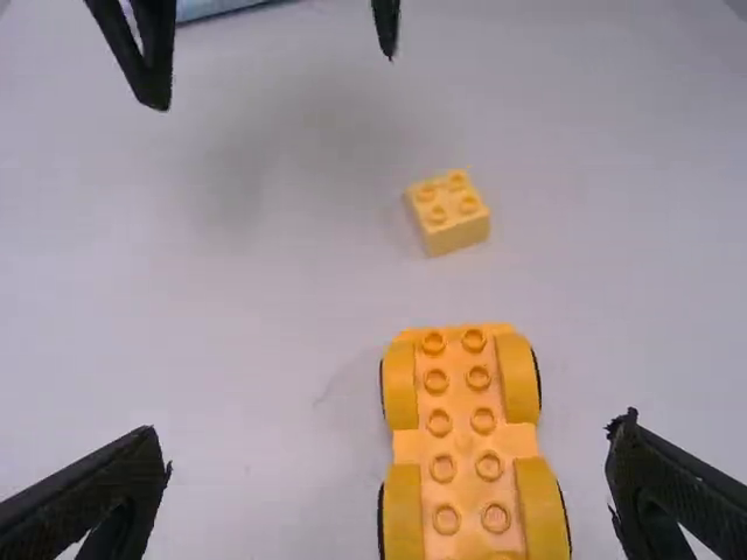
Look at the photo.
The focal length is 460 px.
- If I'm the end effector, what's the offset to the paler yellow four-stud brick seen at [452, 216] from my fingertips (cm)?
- Shift 3.3 centimetres right, 0.4 centimetres up and 14.5 centimetres forward.
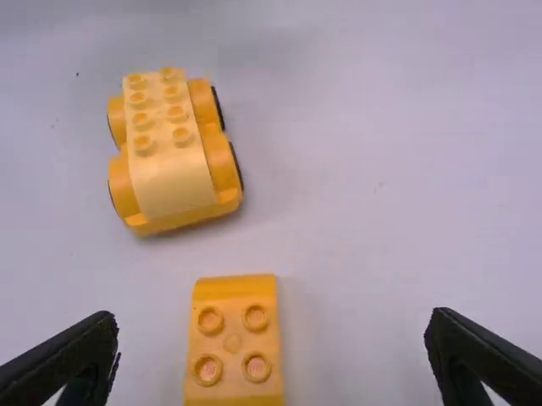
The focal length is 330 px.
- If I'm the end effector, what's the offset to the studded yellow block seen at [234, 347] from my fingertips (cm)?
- Shift 1.4 centimetres left, 2.0 centimetres down and 1.0 centimetres forward.
